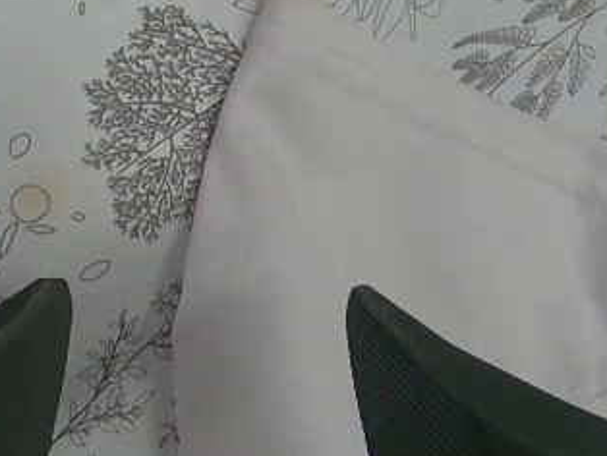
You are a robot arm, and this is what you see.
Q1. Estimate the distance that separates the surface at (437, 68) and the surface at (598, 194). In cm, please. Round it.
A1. 7 cm.

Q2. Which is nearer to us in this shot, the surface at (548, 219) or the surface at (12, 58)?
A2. The surface at (12, 58).

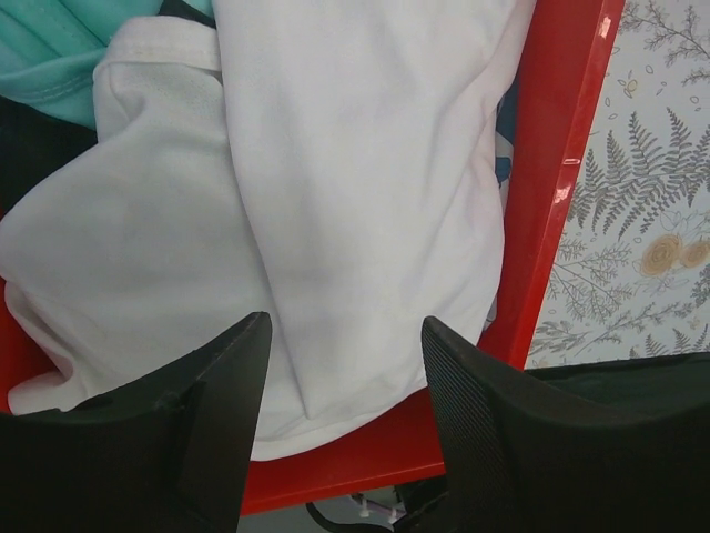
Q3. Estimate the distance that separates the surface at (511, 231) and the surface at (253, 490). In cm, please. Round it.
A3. 23 cm.

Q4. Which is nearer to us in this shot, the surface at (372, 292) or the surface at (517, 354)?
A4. The surface at (372, 292).

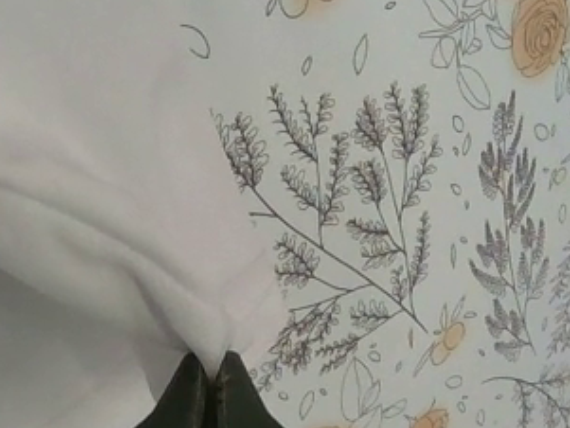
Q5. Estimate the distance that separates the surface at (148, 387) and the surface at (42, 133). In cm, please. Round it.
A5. 8 cm.

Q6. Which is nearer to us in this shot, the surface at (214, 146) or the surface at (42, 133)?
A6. The surface at (42, 133).

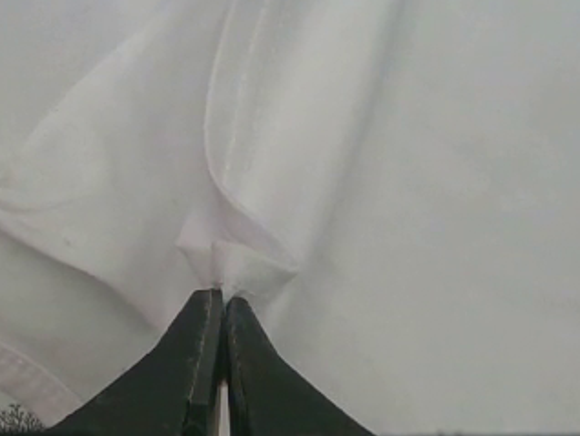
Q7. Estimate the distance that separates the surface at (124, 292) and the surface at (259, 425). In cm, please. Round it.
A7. 12 cm.

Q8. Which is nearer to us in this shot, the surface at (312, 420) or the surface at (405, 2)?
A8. The surface at (312, 420).

